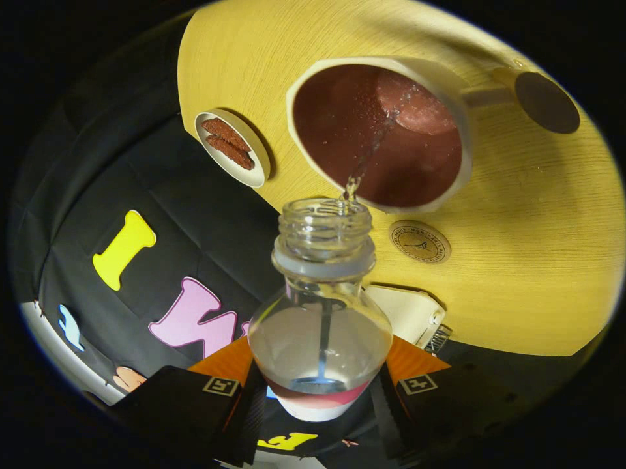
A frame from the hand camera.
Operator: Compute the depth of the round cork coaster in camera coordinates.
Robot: 27.6 centimeters
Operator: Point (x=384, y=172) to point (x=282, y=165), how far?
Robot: 26.4 centimeters
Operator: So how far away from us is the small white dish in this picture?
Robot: 35.3 centimeters
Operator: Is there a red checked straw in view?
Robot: no
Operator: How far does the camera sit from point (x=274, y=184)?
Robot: 44.1 centimeters
